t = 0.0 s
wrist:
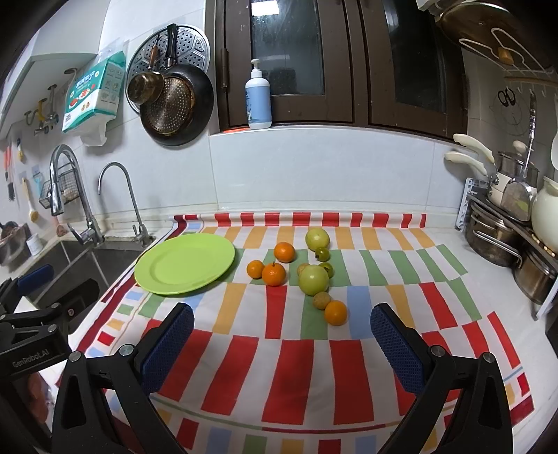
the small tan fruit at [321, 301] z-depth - 30.1 centimetres
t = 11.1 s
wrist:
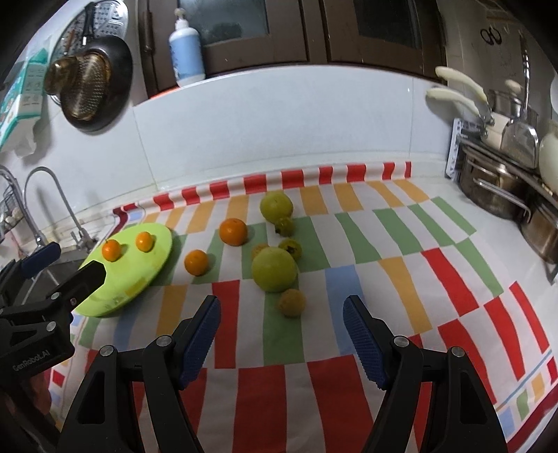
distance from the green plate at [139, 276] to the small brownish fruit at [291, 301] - 23.1 centimetres
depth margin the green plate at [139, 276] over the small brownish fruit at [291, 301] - 6.6 centimetres
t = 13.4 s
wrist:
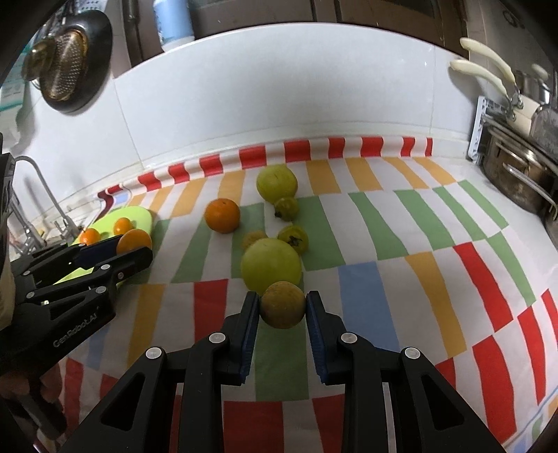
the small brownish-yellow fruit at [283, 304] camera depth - 10.8 centimetres
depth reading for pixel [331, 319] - 8.9 centimetres
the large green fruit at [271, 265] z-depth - 15.6 centimetres
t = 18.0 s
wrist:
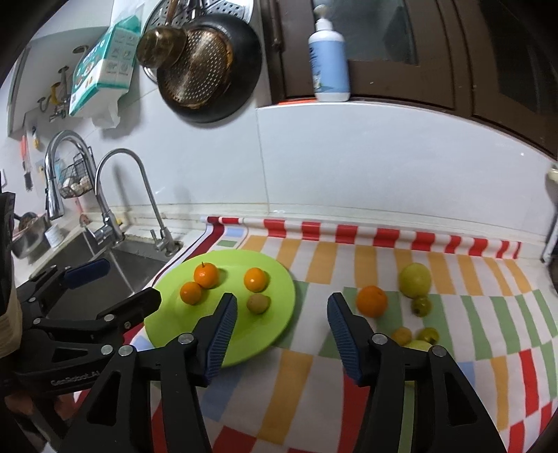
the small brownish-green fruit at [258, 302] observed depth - 26.0 centimetres
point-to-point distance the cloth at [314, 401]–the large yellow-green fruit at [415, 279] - 19.6 centimetres
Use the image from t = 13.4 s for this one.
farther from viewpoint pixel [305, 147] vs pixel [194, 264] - pixel [305, 147]
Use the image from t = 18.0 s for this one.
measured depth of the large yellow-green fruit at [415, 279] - 24.4 centimetres
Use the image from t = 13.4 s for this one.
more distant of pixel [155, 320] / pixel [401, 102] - pixel [401, 102]
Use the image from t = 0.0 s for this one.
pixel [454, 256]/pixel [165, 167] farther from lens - pixel [165, 167]
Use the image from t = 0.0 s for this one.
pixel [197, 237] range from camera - 50.0 centimetres
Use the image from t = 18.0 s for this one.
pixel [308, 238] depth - 40.8 centimetres
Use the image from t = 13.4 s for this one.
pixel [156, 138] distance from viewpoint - 31.4 centimetres
